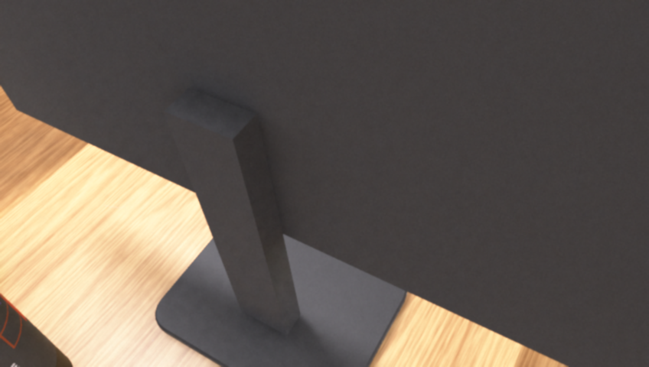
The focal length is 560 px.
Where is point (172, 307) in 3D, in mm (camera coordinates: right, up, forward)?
(-155, -126, 565)

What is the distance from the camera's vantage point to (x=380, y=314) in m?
0.545

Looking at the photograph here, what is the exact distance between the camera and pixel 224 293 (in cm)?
57.2

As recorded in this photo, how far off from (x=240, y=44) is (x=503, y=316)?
0.777ft

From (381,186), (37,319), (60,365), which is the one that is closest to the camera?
(381,186)

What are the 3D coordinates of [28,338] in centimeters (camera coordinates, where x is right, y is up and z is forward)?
(-24.6, -12.9, 46.3)

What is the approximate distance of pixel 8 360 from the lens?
44.0cm

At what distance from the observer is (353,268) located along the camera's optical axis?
1.904 ft

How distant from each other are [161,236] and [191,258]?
5.1 centimetres

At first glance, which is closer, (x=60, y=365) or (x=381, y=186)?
(x=381, y=186)

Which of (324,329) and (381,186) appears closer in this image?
(381,186)

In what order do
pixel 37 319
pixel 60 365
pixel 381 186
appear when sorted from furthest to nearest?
pixel 37 319 → pixel 60 365 → pixel 381 186

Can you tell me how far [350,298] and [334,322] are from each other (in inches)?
1.18

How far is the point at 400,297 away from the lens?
556 mm

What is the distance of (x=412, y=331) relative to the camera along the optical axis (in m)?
0.542

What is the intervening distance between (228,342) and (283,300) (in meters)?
0.085

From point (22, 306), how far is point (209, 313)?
0.207 m

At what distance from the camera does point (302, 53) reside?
0.287 metres

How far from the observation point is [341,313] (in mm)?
548

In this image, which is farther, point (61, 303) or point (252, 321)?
point (61, 303)

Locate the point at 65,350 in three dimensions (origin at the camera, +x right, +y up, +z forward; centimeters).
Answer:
(-25.8, -16.7, 55.4)

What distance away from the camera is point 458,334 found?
53.7cm

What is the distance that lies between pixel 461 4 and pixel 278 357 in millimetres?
397
